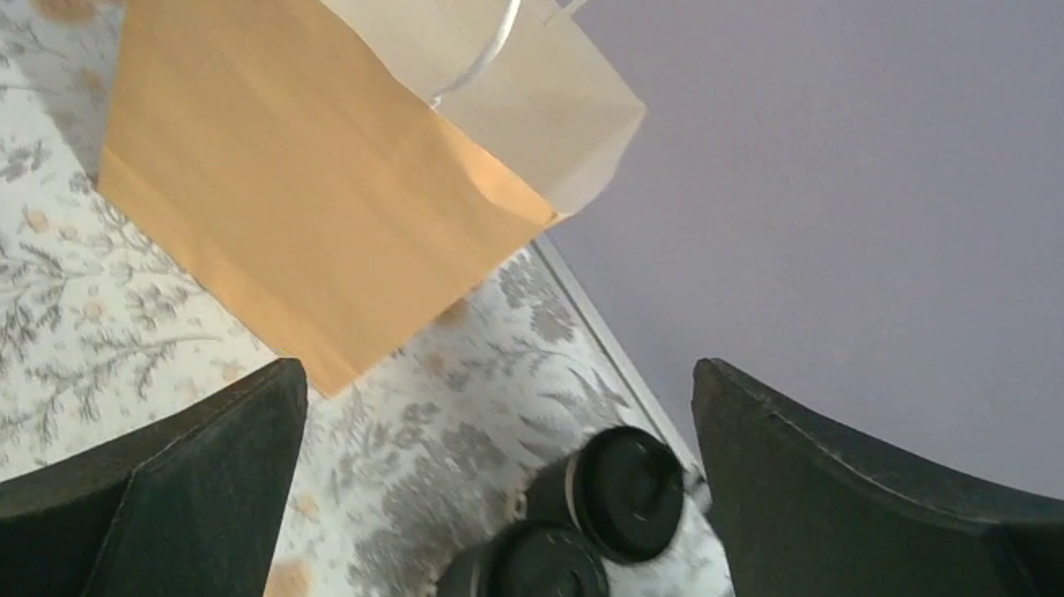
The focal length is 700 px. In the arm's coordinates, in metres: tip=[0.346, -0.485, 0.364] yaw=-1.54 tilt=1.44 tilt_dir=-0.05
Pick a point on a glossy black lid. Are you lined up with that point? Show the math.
Glossy black lid: pixel (550, 586)
Where the gripper would land, going straight down: (189, 570)
Error right in the picture ≈ 0.172 m
Error up in the picture ≈ -0.008 m
Picture right, in the arm's axes = (cos(yaw), sin(yaw)) = (cos(-1.54), sin(-1.54)) = (0.031, -1.000)
Picture up, in the arm's axes = (-sin(yaw), cos(yaw)) = (1.000, 0.031)
Move = error right × picture right + error up × picture up = 0.172 × (0.031, -1.000) + (-0.008) × (1.000, 0.031) = (-0.003, -0.172) m
New position = tip + move = (0.346, -0.485) + (-0.003, -0.172) = (0.343, -0.657) m
Length of the move = √((-0.003)² + (-0.172)²) = 0.172 m
Lined up (within 0.02 m)? 0.172 ≥ 0.02, so no
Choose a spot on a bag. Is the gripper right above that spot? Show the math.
Bag: pixel (339, 196)
Where the gripper would land, going straight down: (189, 570)
Error right in the picture ≈ 0.002 m
Error up in the picture ≈ 0.148 m
Picture right, in the arm's axes = (cos(yaw), sin(yaw)) = (cos(-1.54), sin(-1.54)) = (0.031, -1.000)
Picture up, in the arm's axes = (-sin(yaw), cos(yaw)) = (1.000, 0.031)
Move = error right × picture right + error up × picture up = 0.002 × (0.031, -1.000) + 0.148 × (1.000, 0.031) = (0.148, 0.003) m
New position = tip + move = (0.346, -0.485) + (0.148, 0.003) = (0.494, -0.482) m
Length of the move = √(0.148² + 0.003²) = 0.148 m
Lined up (within 0.02 m)? 0.148 ≥ 0.02, so no
